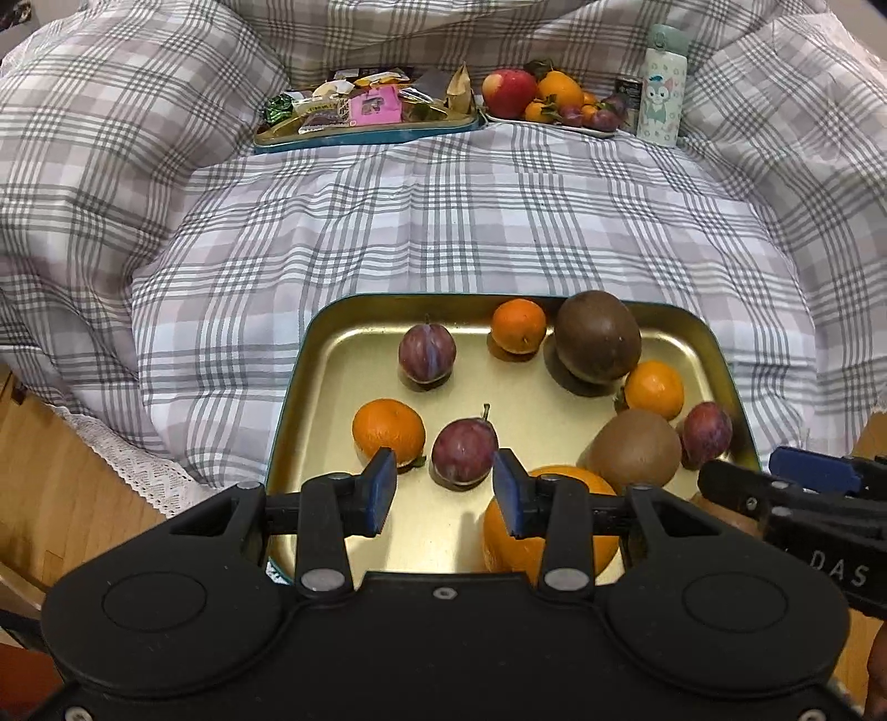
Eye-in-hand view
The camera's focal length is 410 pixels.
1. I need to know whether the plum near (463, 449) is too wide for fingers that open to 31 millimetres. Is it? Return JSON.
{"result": true}
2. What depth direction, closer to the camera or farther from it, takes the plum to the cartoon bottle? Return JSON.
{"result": "farther"}
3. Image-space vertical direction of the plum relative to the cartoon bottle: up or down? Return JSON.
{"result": "down"}
